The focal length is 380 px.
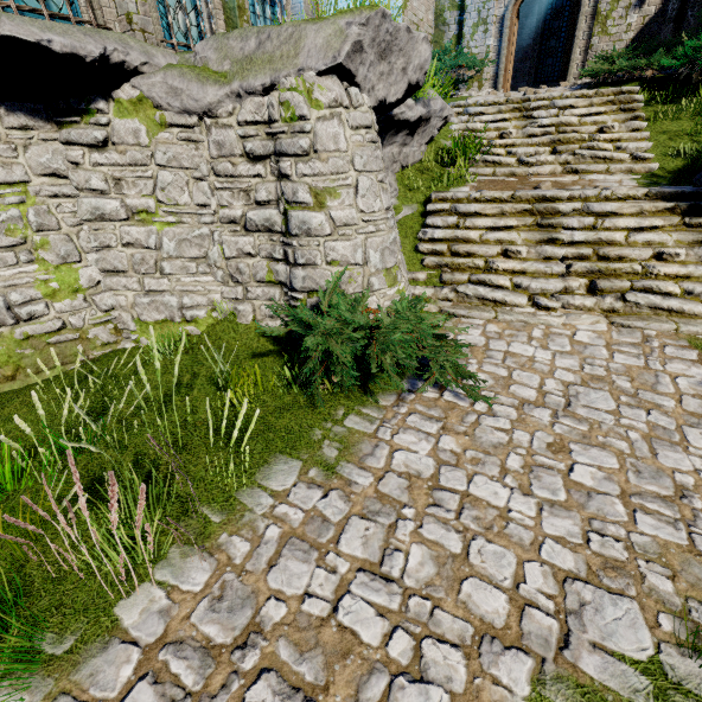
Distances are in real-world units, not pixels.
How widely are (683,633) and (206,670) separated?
10.1ft

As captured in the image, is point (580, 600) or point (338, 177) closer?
point (580, 600)

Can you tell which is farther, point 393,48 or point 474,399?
point 393,48

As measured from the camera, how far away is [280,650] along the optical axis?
2371 mm

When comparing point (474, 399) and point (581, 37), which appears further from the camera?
point (581, 37)

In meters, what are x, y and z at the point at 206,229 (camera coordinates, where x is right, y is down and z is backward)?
(-2.22, -1.86, -5.81)

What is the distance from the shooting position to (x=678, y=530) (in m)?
3.20

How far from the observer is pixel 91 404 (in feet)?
15.5

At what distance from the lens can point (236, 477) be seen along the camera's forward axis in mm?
3563

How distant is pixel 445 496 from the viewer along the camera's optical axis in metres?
3.44

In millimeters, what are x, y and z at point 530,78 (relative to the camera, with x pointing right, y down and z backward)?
(7824, -11858, -16756)

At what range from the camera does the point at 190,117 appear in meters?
5.34

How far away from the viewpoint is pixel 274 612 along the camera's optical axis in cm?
256

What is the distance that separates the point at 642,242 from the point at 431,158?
4932 mm

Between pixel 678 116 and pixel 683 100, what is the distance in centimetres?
33

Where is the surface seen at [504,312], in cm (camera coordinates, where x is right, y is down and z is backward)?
(253, -63, -630)

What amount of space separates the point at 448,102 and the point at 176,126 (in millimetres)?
9243

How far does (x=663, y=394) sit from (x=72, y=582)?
20.9 ft

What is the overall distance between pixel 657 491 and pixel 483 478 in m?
1.58

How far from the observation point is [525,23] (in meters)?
16.2

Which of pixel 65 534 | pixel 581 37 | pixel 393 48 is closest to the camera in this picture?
pixel 65 534

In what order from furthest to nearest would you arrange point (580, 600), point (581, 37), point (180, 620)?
point (581, 37), point (580, 600), point (180, 620)

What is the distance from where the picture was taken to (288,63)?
501cm
